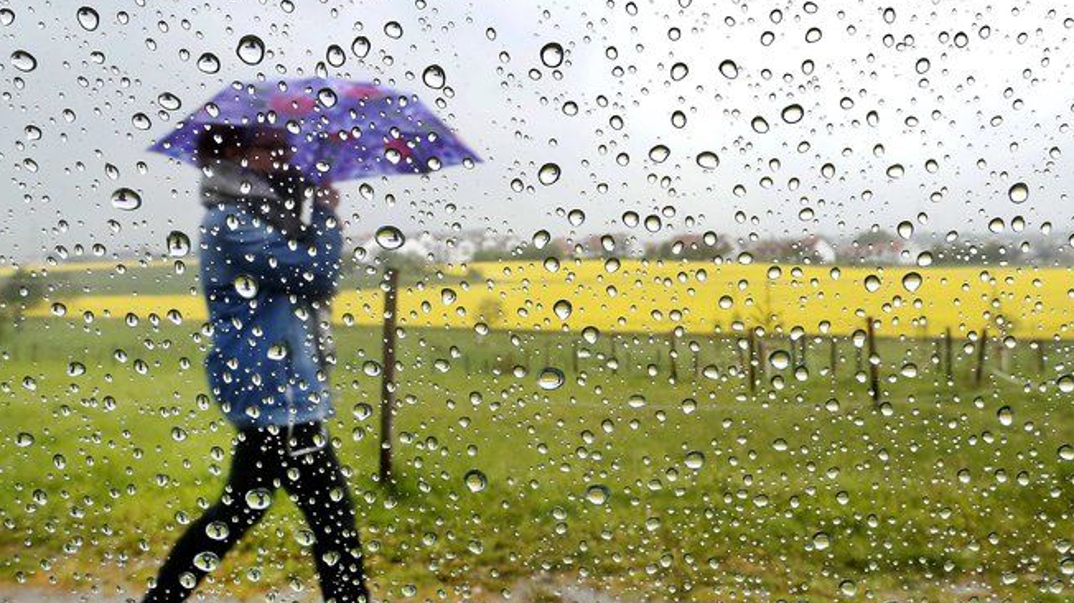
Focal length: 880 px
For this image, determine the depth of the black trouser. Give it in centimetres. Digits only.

261

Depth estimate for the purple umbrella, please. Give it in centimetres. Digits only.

247

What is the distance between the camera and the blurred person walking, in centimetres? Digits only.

256

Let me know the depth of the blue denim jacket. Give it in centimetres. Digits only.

252

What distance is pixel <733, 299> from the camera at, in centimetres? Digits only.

255

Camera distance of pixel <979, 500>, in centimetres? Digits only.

262

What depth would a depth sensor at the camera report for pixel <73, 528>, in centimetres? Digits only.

267

